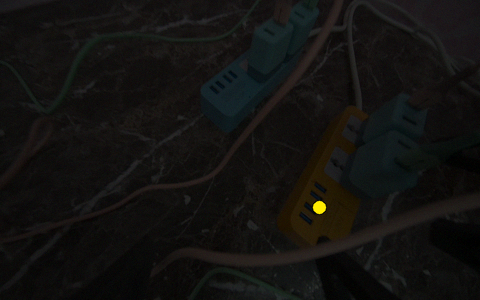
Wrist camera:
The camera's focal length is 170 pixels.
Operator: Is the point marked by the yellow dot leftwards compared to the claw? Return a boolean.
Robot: false
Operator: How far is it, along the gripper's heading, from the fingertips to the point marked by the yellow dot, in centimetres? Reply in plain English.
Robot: Approximately 4.9 centimetres.
